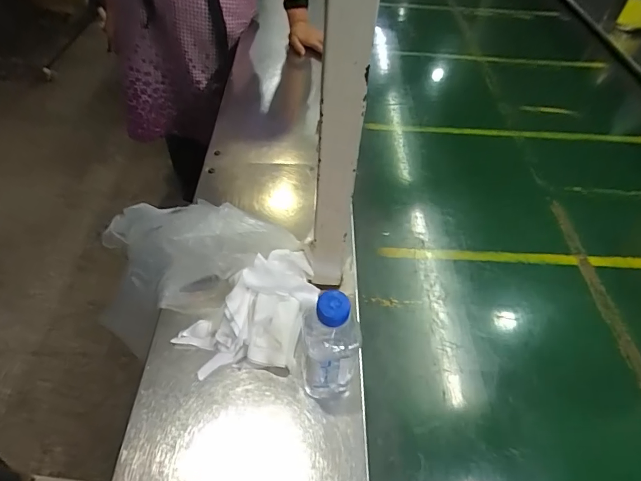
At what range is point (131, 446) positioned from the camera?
1.471 feet

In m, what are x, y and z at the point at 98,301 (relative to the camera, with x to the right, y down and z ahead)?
(-0.712, 0.195, 1.345)

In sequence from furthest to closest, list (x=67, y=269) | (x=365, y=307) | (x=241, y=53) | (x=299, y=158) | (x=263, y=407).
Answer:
(x=67, y=269) → (x=241, y=53) → (x=299, y=158) → (x=365, y=307) → (x=263, y=407)

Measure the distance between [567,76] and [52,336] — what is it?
5.564 feet

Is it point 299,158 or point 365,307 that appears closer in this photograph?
point 365,307

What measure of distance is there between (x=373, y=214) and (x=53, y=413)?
1.019 metres

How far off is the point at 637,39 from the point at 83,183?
1.991 m

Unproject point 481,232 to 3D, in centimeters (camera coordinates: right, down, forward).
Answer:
(27.4, -1.3, 71.0)

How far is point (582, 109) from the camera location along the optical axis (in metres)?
1.229

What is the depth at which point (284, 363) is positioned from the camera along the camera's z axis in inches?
20.03

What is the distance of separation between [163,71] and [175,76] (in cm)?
3.7

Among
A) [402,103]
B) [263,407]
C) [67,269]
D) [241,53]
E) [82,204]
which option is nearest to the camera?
[263,407]

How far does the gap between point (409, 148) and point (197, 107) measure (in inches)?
24.65

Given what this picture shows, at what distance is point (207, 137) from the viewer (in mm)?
1214

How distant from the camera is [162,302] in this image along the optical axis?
0.568 metres

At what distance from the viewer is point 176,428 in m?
0.464

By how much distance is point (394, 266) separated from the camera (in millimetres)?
660

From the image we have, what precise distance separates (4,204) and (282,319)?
1.536m

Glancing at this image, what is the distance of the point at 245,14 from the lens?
3.381 feet

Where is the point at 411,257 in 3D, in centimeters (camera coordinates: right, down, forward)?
(14.6, 2.7, 67.2)

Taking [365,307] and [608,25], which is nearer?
[365,307]

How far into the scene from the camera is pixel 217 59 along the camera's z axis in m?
1.067
